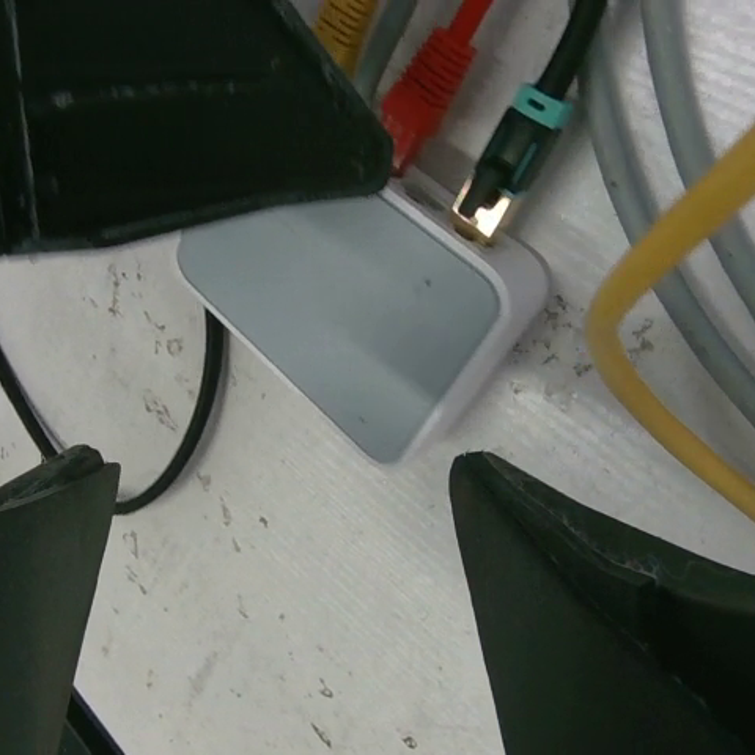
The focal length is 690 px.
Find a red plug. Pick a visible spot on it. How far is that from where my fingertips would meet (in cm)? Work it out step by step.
Where the fingertips would meet: at (279, 460), depth ≈ 14.9 cm
Red plug: at (422, 95), depth ≈ 16.6 cm
Ahead = object depth - fingertip depth = 16.6 - 14.9 = 1.7 cm
Right of the fingertips ≈ 3.4 cm
Down from the fingertips ≈ -8.7 cm
Straight-line distance = √(ahead² + right² + down²) = √(1.7² + 3.4² + (-8.7)²) = 9.5 cm
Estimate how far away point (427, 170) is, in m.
0.186
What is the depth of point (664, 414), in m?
0.160
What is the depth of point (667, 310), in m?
0.156
